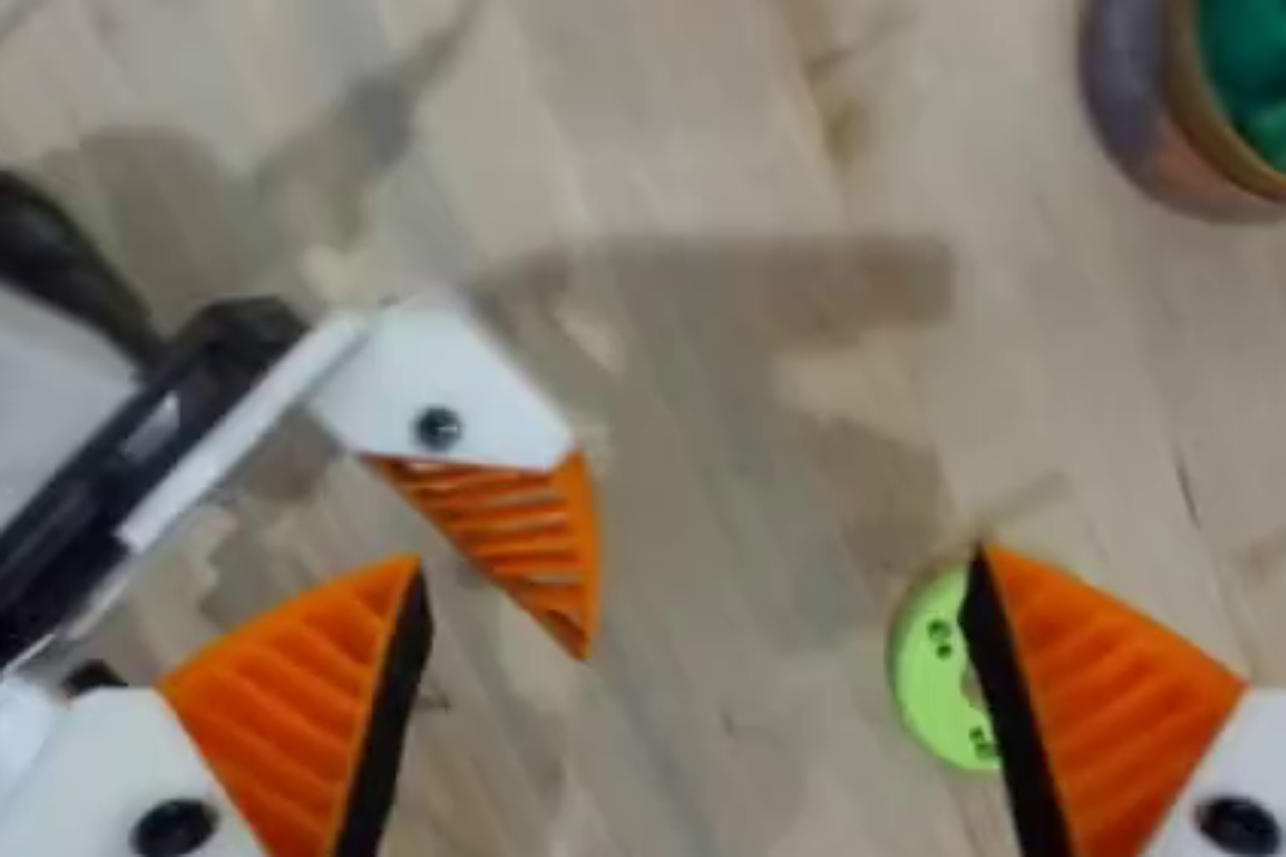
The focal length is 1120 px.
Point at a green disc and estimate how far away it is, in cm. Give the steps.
Location: (946, 718)
Edges: (921, 587), (952, 764)
Size in pixels = sqrt((952 - 921)^2 + (764 - 587)^2) = 180 px
True size: about 7.5 cm
Distance = focal length * true size / size in pixels = 1120 * 7.5 / 180 = 46.7 cm
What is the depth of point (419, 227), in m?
0.42
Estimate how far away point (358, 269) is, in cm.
42.0
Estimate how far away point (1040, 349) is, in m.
0.44
